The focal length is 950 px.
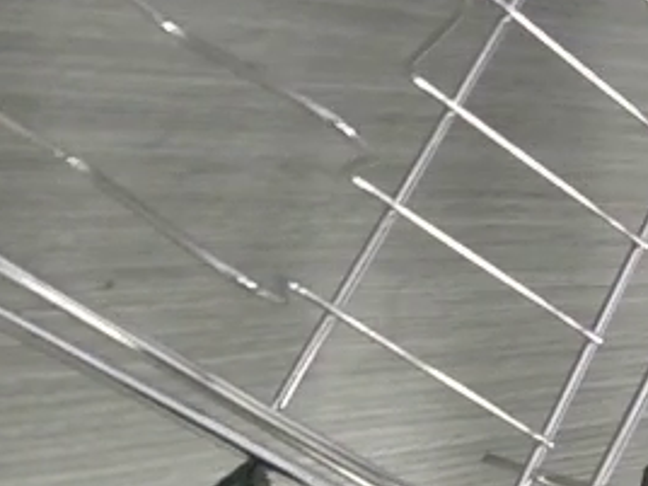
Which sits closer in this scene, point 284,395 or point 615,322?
point 284,395

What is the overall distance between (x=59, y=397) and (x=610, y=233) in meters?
0.199

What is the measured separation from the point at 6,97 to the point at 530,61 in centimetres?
17.0

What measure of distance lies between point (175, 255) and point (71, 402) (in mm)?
52

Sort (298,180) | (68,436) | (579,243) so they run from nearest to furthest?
(68,436), (298,180), (579,243)

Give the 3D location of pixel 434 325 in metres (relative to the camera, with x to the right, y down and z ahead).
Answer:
(0.037, 0.028, 0.321)

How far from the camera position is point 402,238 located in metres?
0.319

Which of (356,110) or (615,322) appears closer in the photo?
(356,110)

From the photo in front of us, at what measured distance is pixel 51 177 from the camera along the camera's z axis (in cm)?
28.4

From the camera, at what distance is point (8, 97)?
28.2cm

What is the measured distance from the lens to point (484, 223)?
0.329 meters

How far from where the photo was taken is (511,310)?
13.07 inches

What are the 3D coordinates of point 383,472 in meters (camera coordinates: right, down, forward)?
(0.019, 0.076, 0.311)

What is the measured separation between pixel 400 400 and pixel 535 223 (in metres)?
0.081

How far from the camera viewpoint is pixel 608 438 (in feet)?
1.131

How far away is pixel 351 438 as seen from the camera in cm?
31.0

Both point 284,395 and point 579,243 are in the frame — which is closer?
point 284,395

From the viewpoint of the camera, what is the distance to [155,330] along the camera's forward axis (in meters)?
0.291

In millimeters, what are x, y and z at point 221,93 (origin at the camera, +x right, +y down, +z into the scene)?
(-29, -44, 301)

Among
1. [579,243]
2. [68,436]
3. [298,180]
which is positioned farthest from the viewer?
[579,243]

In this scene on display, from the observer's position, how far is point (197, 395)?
0.962 ft

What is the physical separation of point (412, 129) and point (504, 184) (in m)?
0.039

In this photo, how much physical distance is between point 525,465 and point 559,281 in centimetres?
6.8
